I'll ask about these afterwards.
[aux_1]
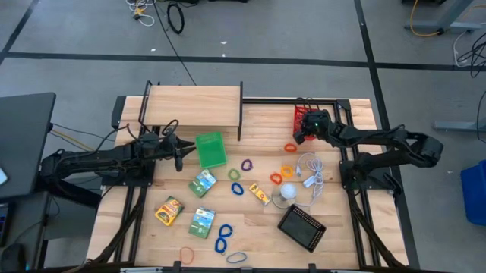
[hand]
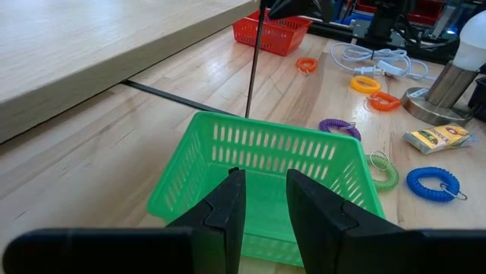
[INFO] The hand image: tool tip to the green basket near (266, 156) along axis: 0.130 m
